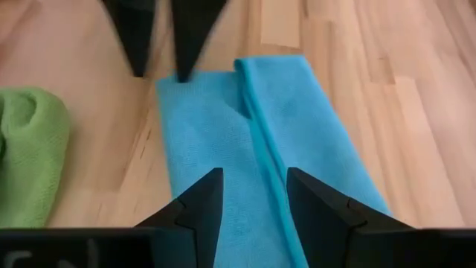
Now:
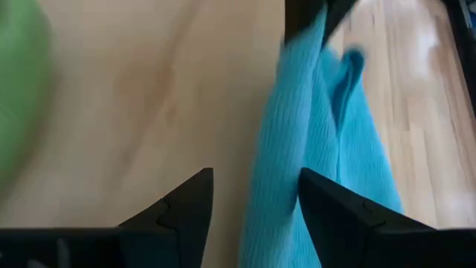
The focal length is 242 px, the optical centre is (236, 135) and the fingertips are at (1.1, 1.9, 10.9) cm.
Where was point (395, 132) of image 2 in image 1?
[373, 88]
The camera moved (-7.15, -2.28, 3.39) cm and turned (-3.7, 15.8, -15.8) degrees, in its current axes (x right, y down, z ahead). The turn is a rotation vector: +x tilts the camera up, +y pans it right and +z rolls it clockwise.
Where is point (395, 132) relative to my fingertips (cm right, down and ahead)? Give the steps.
In image 1: (373, 88)
Lens distortion: small
Corrected for the turn = (373, 88) rotated by (3.7, -15.8, 15.8) degrees = (305, 105)
Disparity in x = 305 - 395 = -90 px
Pixels from centre = 305 - 236 = 69 px
Depth = (focal length × move right - pixels from centre × move ahead) / disparity = (242 × (-7.15) - 69 × 3.39) / (-90) = (-1730.3 - 233.91) / (-90) = -1964.21 / (-90) = 21.8 cm
Right of the camera = (x - centre x) × depth / focal length = (395 - 236) × 21.8 / 242 = 14.3 cm
Down from the camera = (y - centre y) × depth / focal length = (132 - 135) × 21.8 / 242 = -0.3 cm
From the fingertips = (right, down, depth) - fingertips = (14.3, -0.3, 21.8) - (1.1, 1.9, 10.9) = (13.2, -2.2, 10.9) cm
Would closing now pinch that exact spot? no
